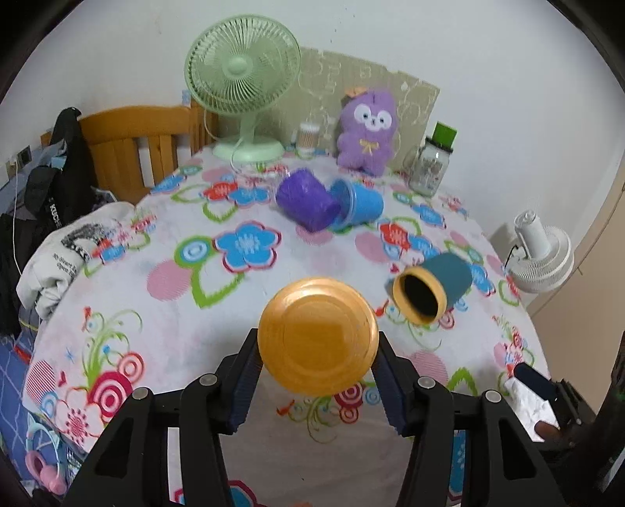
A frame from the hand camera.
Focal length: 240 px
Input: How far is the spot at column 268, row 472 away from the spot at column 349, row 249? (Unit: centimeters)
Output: ~27.6 centimeters.
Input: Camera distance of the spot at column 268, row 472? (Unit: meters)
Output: ~0.130 meters.
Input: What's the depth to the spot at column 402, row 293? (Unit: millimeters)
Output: ~268 millimeters.
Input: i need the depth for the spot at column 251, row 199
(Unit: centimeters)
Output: ~36.4 centimeters.
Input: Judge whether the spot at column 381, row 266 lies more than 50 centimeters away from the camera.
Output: No.
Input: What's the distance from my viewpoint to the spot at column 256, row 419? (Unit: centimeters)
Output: ~15.9 centimeters.
